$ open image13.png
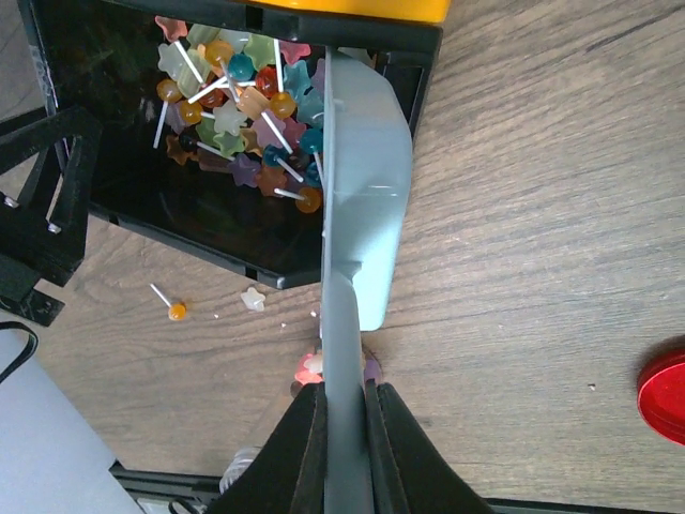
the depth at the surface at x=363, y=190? 10.8 cm
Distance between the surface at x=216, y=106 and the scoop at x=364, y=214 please 17.7 cm
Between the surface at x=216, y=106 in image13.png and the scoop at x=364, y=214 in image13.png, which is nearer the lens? the scoop at x=364, y=214 in image13.png
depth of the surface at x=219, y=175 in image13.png 27.3 cm
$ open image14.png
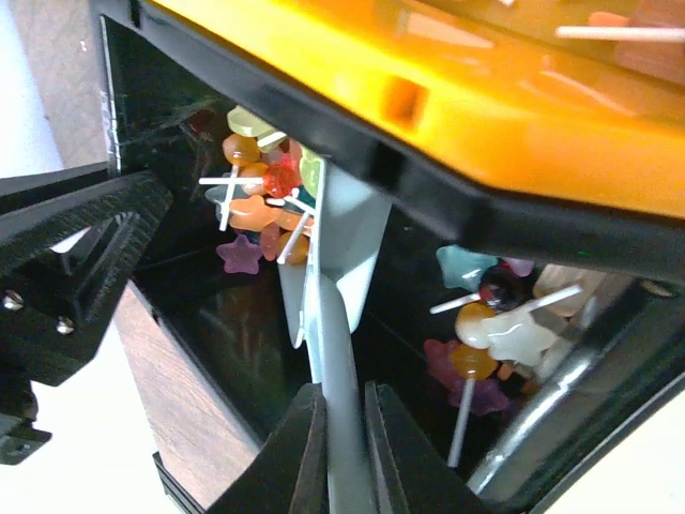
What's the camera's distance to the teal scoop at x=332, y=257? 12.4 cm
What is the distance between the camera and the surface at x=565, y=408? 9.5 cm
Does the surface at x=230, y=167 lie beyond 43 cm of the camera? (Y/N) N
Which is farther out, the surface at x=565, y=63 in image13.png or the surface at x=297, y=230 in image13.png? the surface at x=297, y=230 in image13.png
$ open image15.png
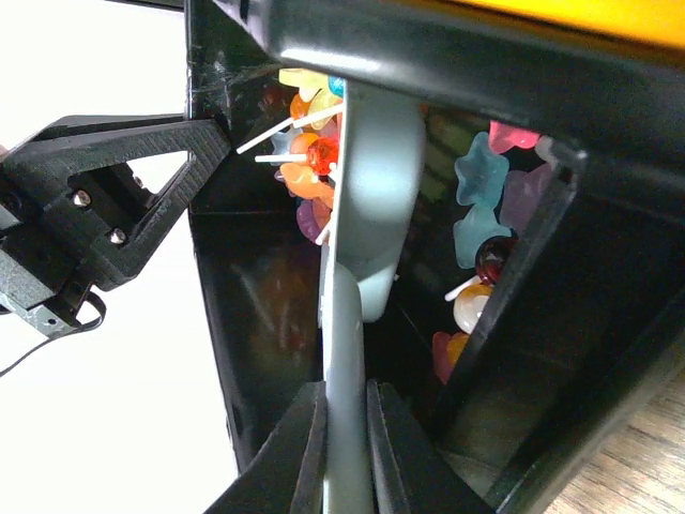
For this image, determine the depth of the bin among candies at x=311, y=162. 16.9 cm
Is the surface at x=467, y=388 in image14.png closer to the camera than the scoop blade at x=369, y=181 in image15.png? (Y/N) N
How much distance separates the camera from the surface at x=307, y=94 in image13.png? 22.5 cm
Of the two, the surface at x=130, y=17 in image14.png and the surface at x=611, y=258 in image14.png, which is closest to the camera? the surface at x=611, y=258 in image14.png
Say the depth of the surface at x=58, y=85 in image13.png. 20.7 cm
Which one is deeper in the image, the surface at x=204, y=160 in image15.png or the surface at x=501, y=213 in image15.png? the surface at x=204, y=160 in image15.png
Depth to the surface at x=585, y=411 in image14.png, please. 9.3 cm
